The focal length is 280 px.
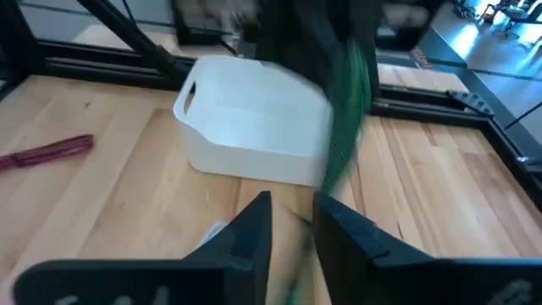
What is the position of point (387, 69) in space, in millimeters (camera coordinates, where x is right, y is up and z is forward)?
(240, 175, 559)

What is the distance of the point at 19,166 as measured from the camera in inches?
11.81

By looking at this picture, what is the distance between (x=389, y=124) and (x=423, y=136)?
0.056 meters

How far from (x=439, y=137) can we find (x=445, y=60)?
2.827 meters

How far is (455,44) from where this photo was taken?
297.1 cm

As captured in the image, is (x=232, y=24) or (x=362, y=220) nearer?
(x=362, y=220)

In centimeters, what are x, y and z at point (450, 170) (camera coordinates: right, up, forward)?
(25.5, -2.3, 38.6)

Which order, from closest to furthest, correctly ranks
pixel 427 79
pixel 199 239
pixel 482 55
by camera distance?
pixel 199 239, pixel 427 79, pixel 482 55

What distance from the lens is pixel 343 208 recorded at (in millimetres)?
88

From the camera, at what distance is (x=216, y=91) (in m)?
0.384

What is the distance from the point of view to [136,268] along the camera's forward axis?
0.114 ft

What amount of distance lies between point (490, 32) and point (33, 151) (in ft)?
14.812

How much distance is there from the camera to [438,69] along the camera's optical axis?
2542 mm

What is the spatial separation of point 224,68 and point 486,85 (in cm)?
292.3

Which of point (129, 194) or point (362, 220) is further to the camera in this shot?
point (129, 194)

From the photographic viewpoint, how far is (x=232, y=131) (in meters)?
0.377

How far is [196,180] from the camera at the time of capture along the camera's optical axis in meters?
0.320

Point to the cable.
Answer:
[346, 127]
